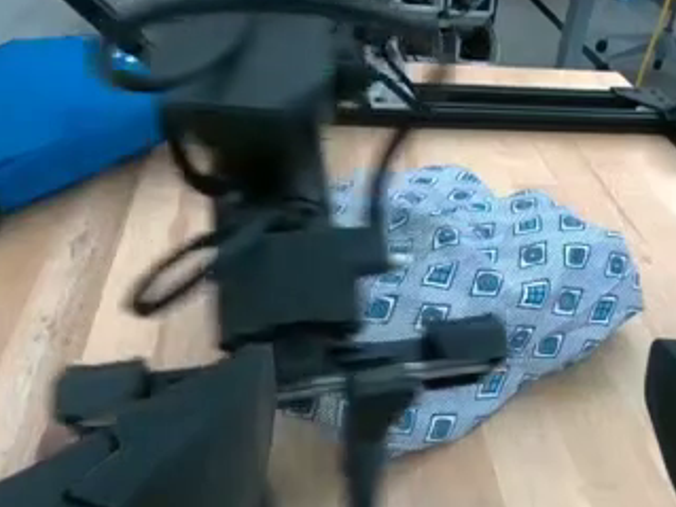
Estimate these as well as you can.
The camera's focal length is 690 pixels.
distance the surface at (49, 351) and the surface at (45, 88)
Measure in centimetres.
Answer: 24.9
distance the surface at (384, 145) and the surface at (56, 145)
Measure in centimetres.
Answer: 30.2
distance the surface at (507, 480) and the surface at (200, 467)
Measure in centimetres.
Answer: 32.6
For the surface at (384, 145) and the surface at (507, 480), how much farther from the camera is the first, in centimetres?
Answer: 31.9
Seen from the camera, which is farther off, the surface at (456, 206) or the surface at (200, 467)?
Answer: surface at (456, 206)
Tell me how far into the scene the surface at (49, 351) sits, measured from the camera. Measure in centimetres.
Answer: 43.7
